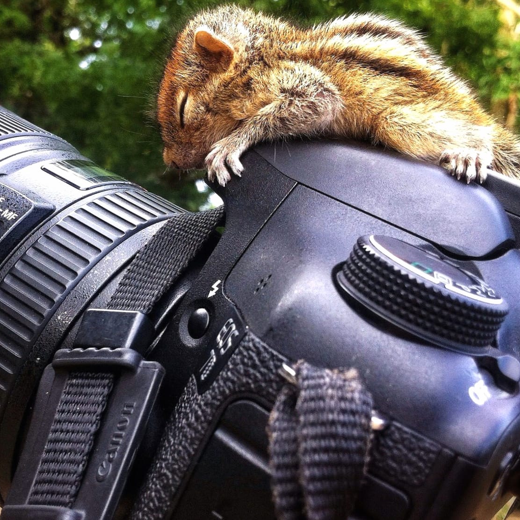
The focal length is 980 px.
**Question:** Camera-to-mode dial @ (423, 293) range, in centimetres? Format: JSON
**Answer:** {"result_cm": 16.2}

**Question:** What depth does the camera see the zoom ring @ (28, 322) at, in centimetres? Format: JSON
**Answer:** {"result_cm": 21.5}

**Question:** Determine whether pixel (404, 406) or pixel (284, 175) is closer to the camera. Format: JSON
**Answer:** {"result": "pixel (404, 406)"}

